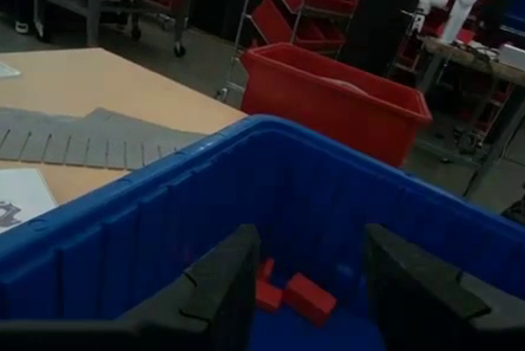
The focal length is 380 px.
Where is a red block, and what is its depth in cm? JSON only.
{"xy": [312, 301], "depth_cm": 45.3}
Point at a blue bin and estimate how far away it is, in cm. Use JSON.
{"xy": [78, 264], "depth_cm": 21.8}
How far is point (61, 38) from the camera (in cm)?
333.5
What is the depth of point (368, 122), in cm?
109.2
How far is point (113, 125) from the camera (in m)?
0.787
